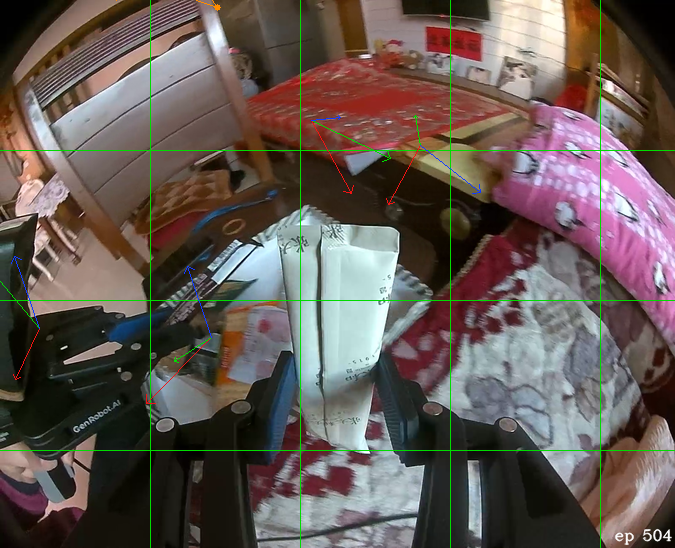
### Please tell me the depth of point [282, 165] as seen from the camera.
It's 1050 mm away.

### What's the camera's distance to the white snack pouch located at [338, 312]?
The depth is 96 mm.

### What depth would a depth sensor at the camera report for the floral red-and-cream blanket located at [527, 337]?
The floral red-and-cream blanket located at [527, 337] sits about 239 mm away.

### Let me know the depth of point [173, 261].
It's 400 mm away.

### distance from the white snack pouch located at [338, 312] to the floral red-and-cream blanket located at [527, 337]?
272 mm or so.

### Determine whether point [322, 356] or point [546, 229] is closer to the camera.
Looks like point [322, 356].

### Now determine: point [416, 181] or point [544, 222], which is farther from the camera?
Probably point [416, 181].

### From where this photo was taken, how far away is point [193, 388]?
264 mm, roughly.

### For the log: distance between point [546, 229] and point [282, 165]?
Just about 1051 mm.

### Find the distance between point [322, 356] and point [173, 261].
About 415 mm apart.

